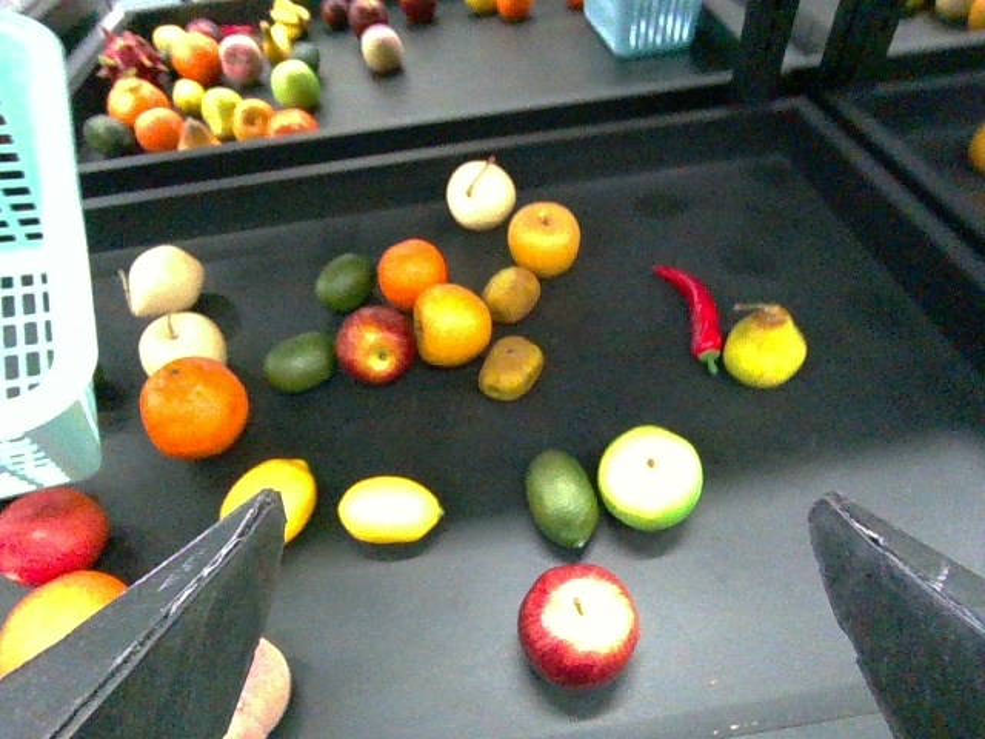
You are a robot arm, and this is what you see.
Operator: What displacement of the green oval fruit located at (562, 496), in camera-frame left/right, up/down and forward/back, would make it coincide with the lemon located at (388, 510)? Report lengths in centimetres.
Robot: 13.9 centimetres to the left, then 1.2 centimetres down, then 0.2 centimetres forward
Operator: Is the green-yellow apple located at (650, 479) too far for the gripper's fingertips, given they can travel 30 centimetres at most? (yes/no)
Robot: yes
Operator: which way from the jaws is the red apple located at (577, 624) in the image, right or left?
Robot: right
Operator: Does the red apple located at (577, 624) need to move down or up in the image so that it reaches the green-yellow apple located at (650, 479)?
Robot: up
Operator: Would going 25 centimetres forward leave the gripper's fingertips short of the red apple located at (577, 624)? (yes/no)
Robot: no
